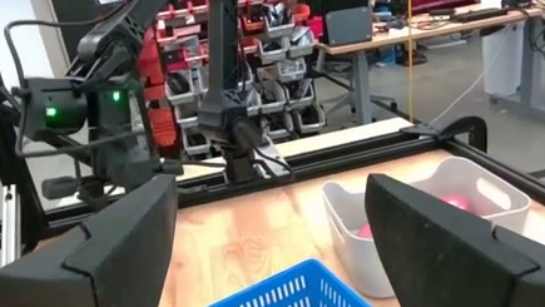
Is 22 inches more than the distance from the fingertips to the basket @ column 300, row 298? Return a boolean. True
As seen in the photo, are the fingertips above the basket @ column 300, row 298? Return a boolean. True
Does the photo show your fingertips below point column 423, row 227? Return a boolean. False
